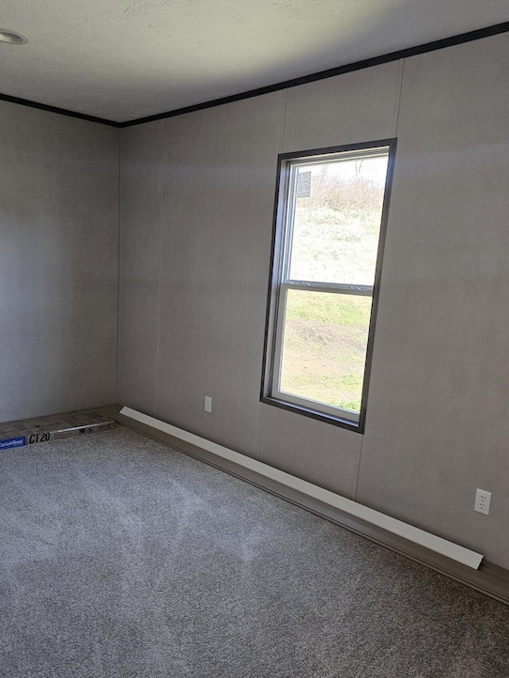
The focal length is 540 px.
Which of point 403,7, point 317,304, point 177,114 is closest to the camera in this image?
point 403,7

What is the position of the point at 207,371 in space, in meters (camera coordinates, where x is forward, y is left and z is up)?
(4.18, 0.37, -0.25)

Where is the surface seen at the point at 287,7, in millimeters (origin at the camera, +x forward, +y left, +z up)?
(2476, -146, 1468)

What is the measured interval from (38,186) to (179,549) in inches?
125

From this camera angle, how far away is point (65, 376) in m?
4.75

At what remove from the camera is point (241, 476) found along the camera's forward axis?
3.62m

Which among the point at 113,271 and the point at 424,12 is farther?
the point at 113,271

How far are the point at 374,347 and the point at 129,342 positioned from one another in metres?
2.57

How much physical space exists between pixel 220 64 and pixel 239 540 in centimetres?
272

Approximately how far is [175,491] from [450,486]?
164cm

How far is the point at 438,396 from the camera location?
287 cm

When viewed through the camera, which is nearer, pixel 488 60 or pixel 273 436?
pixel 488 60

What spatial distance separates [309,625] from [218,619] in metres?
0.38

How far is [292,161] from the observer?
3.57 meters

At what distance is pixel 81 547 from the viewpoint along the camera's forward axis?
8.76 feet

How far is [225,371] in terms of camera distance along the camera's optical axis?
159 inches

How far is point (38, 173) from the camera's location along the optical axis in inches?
173

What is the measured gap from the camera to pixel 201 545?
9.11 feet

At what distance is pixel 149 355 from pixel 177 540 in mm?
2178

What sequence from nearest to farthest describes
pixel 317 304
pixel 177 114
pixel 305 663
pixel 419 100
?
pixel 305 663
pixel 419 100
pixel 317 304
pixel 177 114

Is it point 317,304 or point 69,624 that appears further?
point 317,304

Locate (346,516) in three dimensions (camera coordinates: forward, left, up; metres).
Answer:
(3.13, -0.53, -1.04)

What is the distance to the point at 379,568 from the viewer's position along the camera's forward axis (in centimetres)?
265
